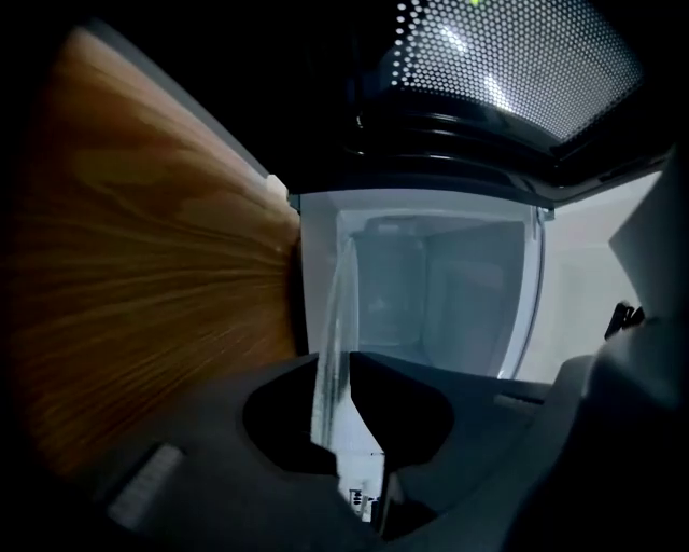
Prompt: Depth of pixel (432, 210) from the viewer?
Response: 10.2 centimeters

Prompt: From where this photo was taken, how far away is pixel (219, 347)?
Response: 6.2 centimeters

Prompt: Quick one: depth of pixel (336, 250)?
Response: 11.1 centimeters

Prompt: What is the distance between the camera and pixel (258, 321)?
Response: 9.5 centimeters

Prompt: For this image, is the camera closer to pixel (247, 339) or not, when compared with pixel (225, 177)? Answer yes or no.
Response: no

